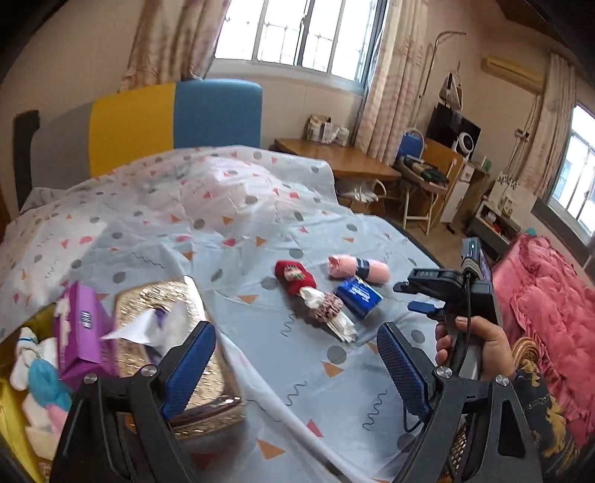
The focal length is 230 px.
(1) Where along the depth axis is pixel (136,266), counting from the camera?
(A) 5.8 in
(B) 9.1 in
(C) 14.2 in
Solution: (C)
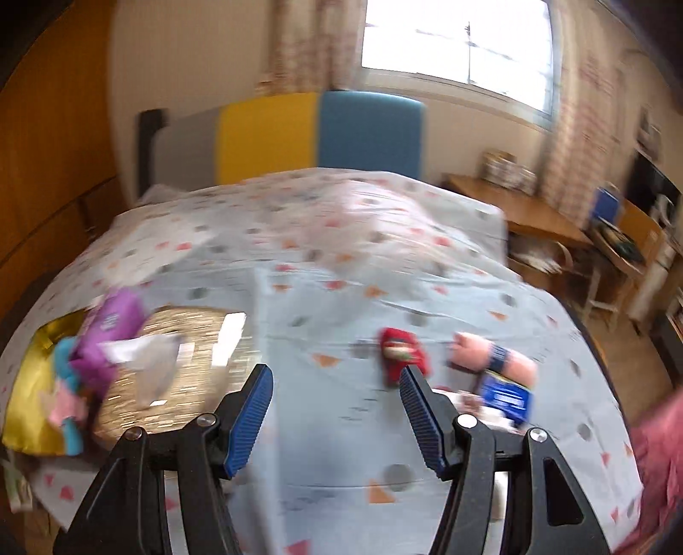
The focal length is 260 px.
(2) Where along the depth axis is pixel (306,167), counting from the camera?
(A) 15.6 in
(B) 32.4 in
(C) 67.6 in
Solution: (B)
